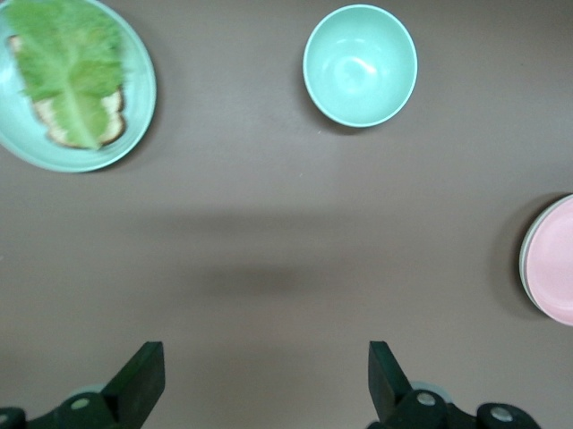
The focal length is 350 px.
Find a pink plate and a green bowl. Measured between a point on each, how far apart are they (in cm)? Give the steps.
Pink plate: at (553, 268), depth ≈ 51.7 cm
Green bowl: at (361, 64), depth ≈ 44.0 cm
Offset across the image ≈ 40.9 cm
Depth offset = 51.7 - 44.0 = 7.7 cm
Distance = √(offset across the image² + depth offset²) = √(40.9² + 7.7²) = 41.6 cm
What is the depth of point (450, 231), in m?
0.50
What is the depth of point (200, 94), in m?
0.44
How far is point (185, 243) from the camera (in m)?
0.47
